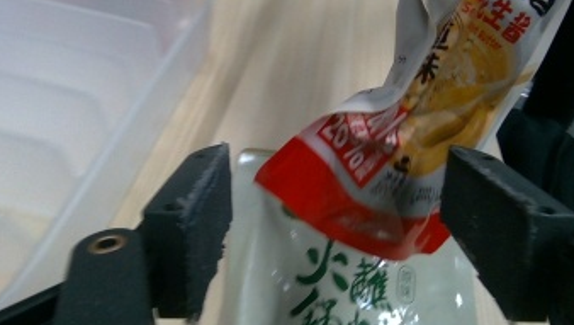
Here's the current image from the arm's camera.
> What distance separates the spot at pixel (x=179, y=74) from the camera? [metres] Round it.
approximately 0.21 m
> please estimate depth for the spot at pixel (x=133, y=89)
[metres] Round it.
approximately 0.23 m
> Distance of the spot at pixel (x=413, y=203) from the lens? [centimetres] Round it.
approximately 11 cm
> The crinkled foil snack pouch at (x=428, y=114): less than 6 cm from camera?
nope
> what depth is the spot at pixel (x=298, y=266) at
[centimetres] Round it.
approximately 17 cm
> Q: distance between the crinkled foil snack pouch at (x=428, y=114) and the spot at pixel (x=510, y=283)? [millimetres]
approximately 52 mm
